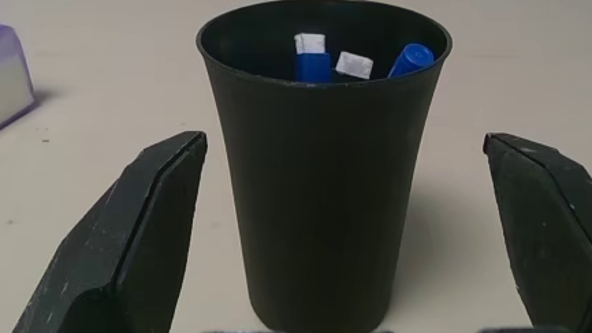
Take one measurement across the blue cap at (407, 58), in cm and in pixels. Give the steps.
True size ≈ 1.1 cm
Edge pixels: (394, 63), (430, 51)
Size in pixels = sqrt((430 - 394)^2 + (63 - 51)^2) = 38 px
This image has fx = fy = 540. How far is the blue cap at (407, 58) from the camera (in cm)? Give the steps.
Depth = focal length * true size / size in pixels = 540 * 1.1 / 38 = 15.6 cm
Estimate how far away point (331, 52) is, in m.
0.216
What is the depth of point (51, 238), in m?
0.261
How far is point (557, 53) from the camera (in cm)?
47.0
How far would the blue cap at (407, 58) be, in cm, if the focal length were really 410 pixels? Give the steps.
Depth = focal length * true size / size in pixels = 410 * 1.1 / 38 = 11.9 cm
